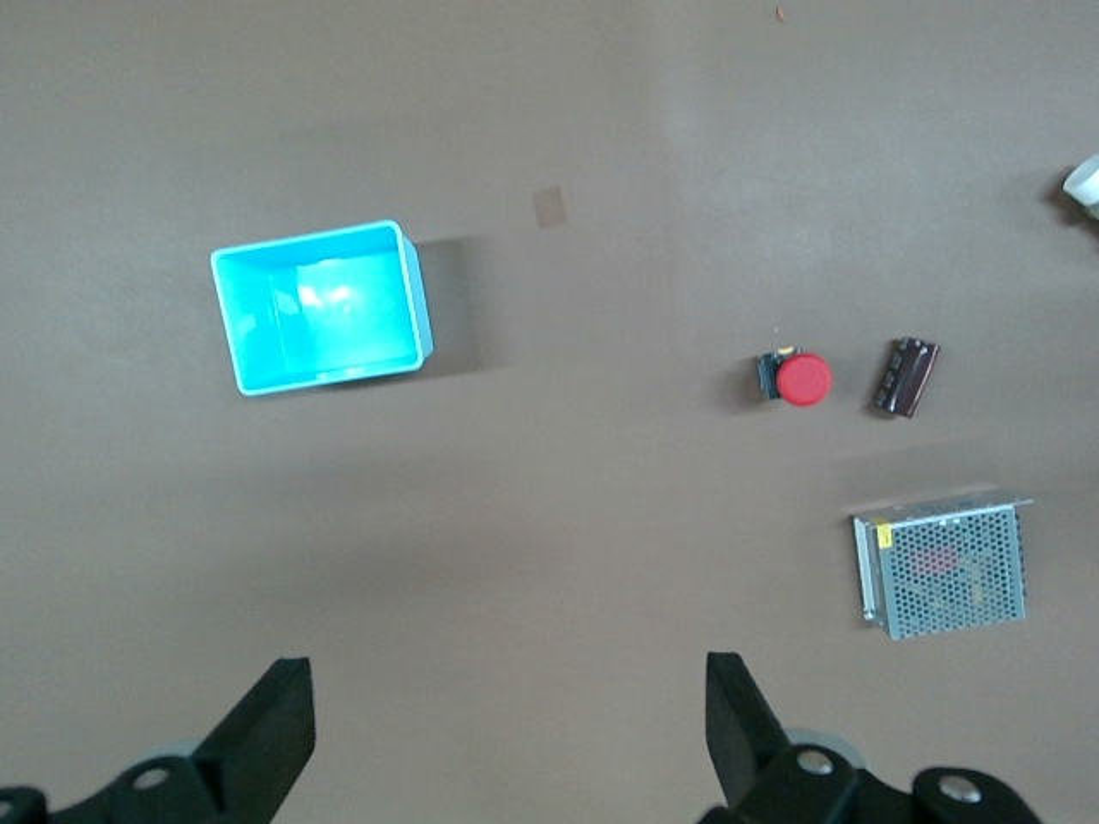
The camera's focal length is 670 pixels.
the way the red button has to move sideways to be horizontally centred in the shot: left.
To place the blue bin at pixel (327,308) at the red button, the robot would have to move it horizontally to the right in the image.
